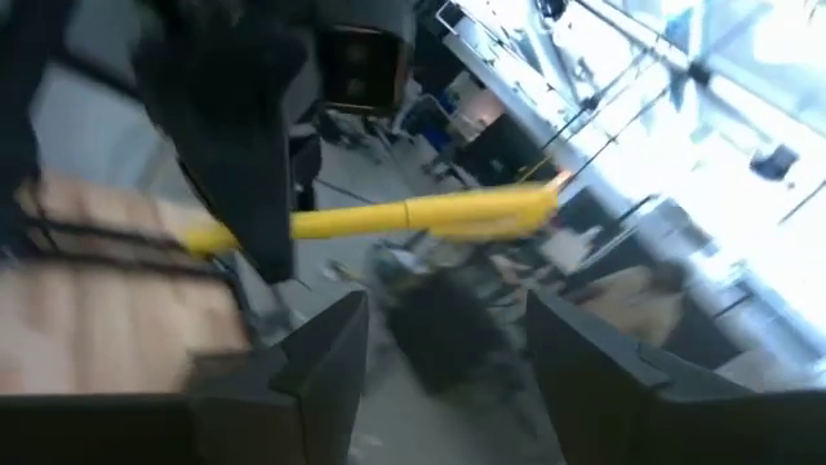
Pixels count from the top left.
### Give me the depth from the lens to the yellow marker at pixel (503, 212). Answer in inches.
5.7 inches.

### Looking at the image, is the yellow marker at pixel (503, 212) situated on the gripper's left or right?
Right.

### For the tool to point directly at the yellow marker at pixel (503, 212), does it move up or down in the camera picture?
Up.

